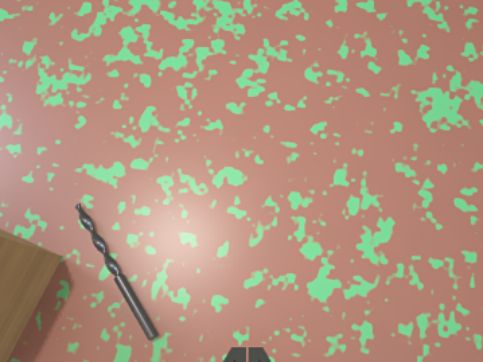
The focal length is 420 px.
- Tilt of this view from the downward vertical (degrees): 18
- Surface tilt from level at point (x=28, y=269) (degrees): 90
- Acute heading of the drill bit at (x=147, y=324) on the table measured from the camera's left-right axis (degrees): 57
